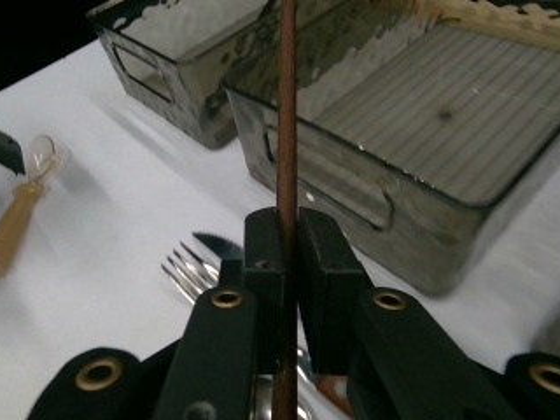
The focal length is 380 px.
Input: If I'm looking through this camera, how far away is the point at (x=0, y=361) in cm? Use a full sentence.
Output: From where the picture was taken, the point at (x=0, y=361) is about 20.6 cm away.
Input: The point at (x=193, y=163) further away than the point at (x=214, y=21)? (yes/no)
Output: No
Input: Guess how far the point at (x=237, y=168) is from the lens. Measure in cm. Use a full sentence.
Output: The point at (x=237, y=168) sits 27.7 cm from the camera.
